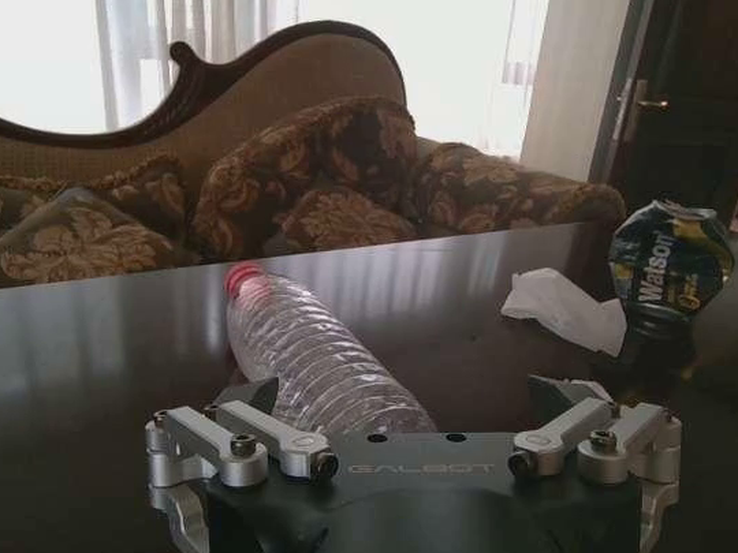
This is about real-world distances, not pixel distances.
Prompt: Give me the direct distance from pixel column 144, row 373 to pixel column 161, row 44.
Response: About 6.5 feet.

Prompt: Pixel column 34, row 190 is how far from the camera?
Response: I'd say 4.2 feet.

Prompt: how far is it pixel column 472, row 340 to pixel column 129, row 512
Response: The distance is about 0.9 feet.

Prompt: Pixel column 472, row 340 and pixel column 185, row 108: which one is nearer to the camera?
Response: Pixel column 472, row 340.

